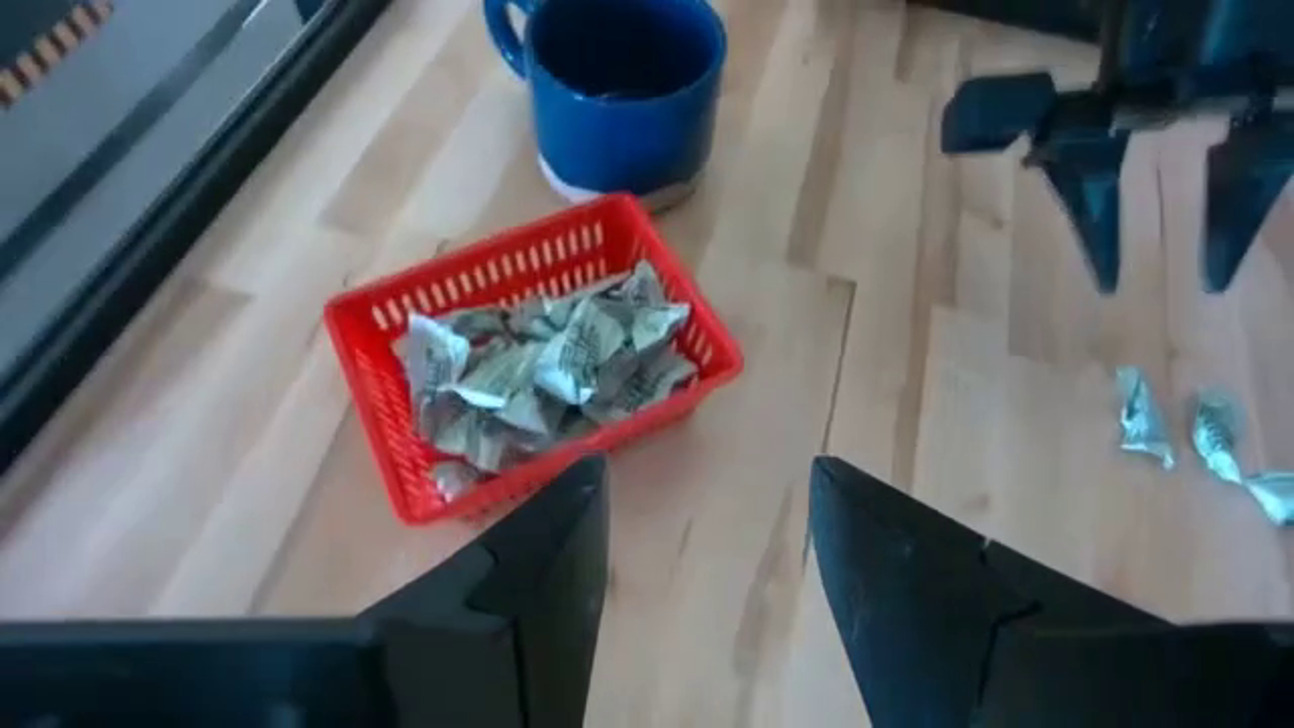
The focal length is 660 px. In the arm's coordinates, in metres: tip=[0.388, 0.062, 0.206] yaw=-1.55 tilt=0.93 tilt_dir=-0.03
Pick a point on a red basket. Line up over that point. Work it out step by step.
Red basket: pixel (587, 243)
Spot straight below the gripper: (649, 669)
Offset right in the picture: about -0.034 m
Offset up in the picture: about 0.191 m
Picture right, in the arm's axes = (cos(yaw), sin(yaw)) = (cos(-1.55), sin(-1.55)) = (0.021, -1.000)
Picture up, in the arm's axes = (-sin(yaw), cos(yaw)) = (1.000, 0.021)
Move = offset right * picture right + offset up * picture up = -0.034 * (0.021, -1.000) + 0.191 * (1.000, 0.021) = (0.190, 0.038) m
Goal = tip + move = (0.388, 0.062) + (0.190, 0.038) = (0.578, 0.100) m
Length of the move = sqrt(0.190^2 + 0.038^2) = 0.194 m
Lined up before the move (within 0.02 m)? 0.194 >= 0.02, so no
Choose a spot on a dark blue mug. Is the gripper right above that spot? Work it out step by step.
Dark blue mug: pixel (617, 59)
Spot straight below the gripper: (649, 669)
Offset right in the picture: about -0.022 m
Offset up in the picture: about 0.325 m
Picture right, in the arm's axes = (cos(yaw), sin(yaw)) = (cos(-1.55), sin(-1.55)) = (0.021, -1.000)
Picture up, in the arm's axes = (-sin(yaw), cos(yaw)) = (1.000, 0.021)
Move = offset right * picture right + offset up * picture up = -0.022 * (0.021, -1.000) + 0.325 * (1.000, 0.021) = (0.325, 0.029) m
Goal = tip + move = (0.388, 0.062) + (0.325, 0.029) = (0.713, 0.091) m
Length of the move = sqrt(0.325^2 + 0.029^2) = 0.326 m
Lined up (within 0.02 m)? 0.326 >= 0.02, so no
